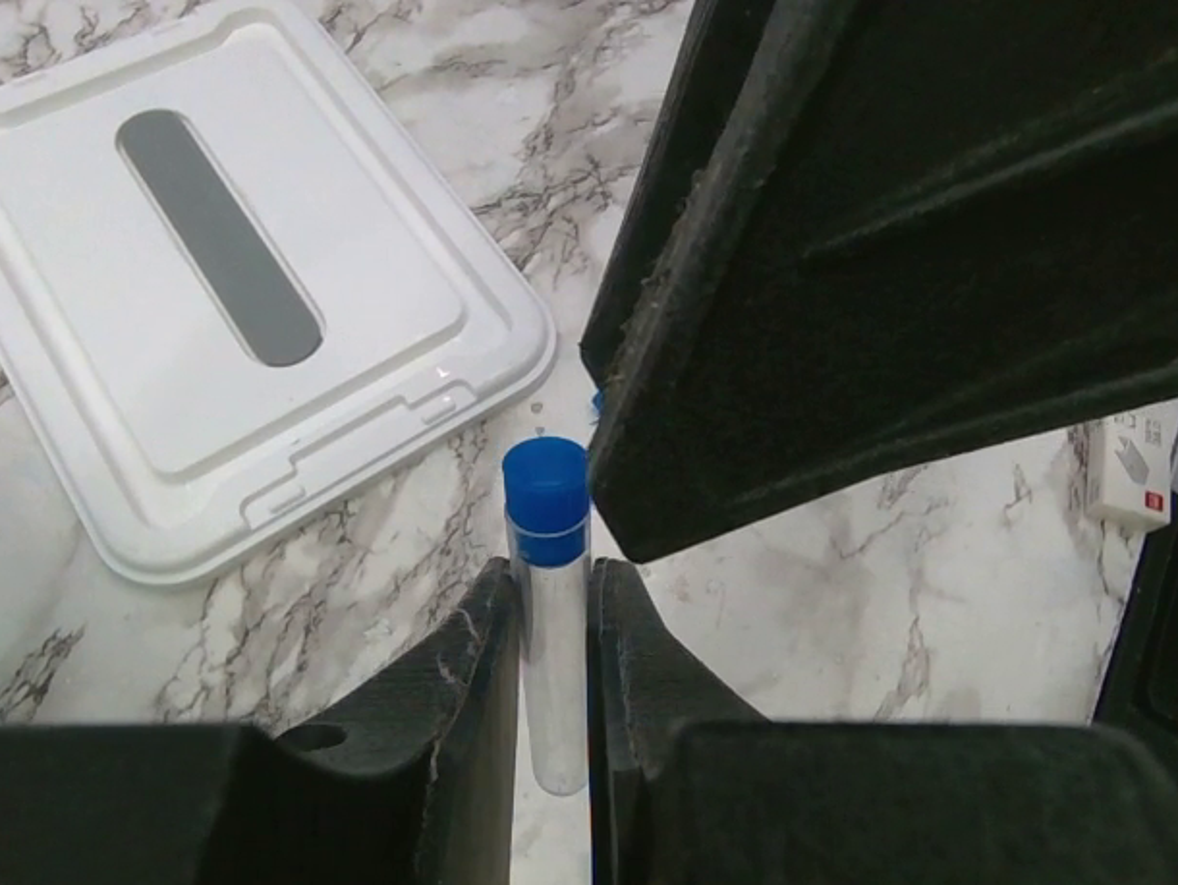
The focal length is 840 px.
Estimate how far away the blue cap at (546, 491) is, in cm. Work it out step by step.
Physical size ≈ 1.9 cm
Endpoints: (543, 435), (550, 565)
Size in pixels = √((550 − 543)² + (565 − 435)²) = 130 px
Distance from the camera = focal length × physical size ÷ size in pixels = 840 × 1.9 ÷ 130 = 12.3 cm
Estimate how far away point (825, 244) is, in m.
0.07
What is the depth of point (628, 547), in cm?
9.3
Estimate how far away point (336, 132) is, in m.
0.42
